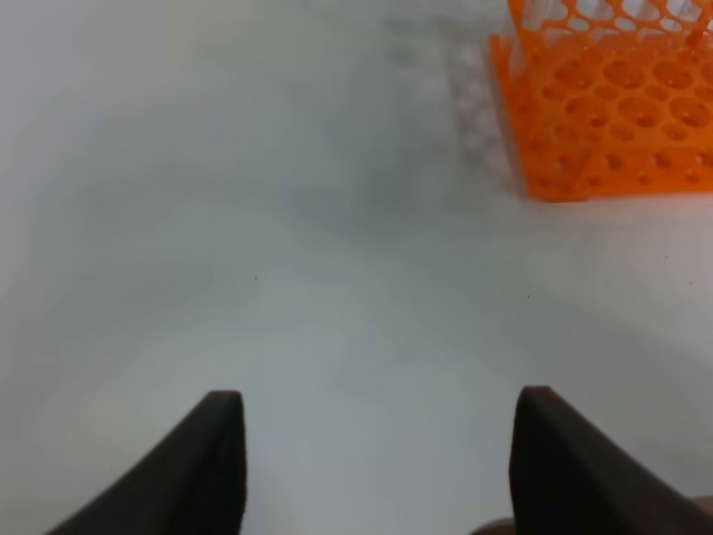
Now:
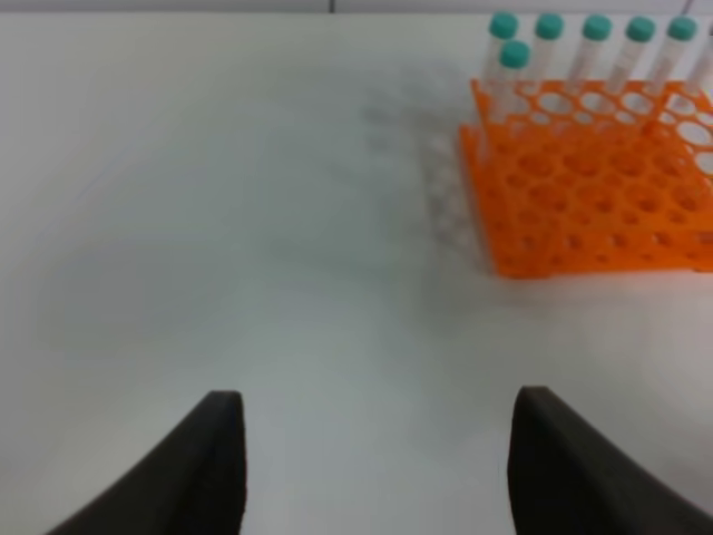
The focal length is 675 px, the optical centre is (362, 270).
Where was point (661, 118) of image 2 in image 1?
[708, 26]
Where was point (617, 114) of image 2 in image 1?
[662, 21]
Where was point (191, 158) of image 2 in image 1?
[201, 74]
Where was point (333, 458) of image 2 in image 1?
[359, 387]
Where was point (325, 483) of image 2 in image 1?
[351, 412]
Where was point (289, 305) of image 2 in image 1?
[309, 230]
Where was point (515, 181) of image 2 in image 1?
[551, 94]
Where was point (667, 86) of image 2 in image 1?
out of view
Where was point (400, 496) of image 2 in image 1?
[428, 425]
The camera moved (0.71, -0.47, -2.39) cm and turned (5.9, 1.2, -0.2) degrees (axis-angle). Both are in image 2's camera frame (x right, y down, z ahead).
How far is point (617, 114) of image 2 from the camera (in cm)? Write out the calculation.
Match in image 1: (662, 21)
Lens distortion: small
Corrected for the turn = (662, 21) rotated by (-5.9, -1.2, 0.2) degrees = (637, 100)
Shift in x = 637 - 617 = 20 px
Pixels from centre = 637 - 362 = 275 px
Depth = (focal length × move right - pixels from centre × move ahead) / shift = (675 × 0.71 - 275 × (-2.39)) / 20 = (479.25 - (-657.25)) / 20 = 1136.5 / 20 = 56.8 cm
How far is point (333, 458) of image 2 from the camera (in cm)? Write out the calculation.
Match in image 1: (359, 387)
Lens distortion: small
Corrected for the turn = (359, 387) rotated by (-5.9, -1.2, 0.2) degrees = (344, 460)
Shift in x = 344 - 333 = 11 px
Pixels from centre = 344 - 362 = -18 px
Depth = (focal length × move right - pixels from centre × move ahead) / shift = (675 × 0.71 - (-18) × (-2.39)) / 11 = (479.25 - 43.02) / 11 = 436.23 / 11 = 39.7 cm
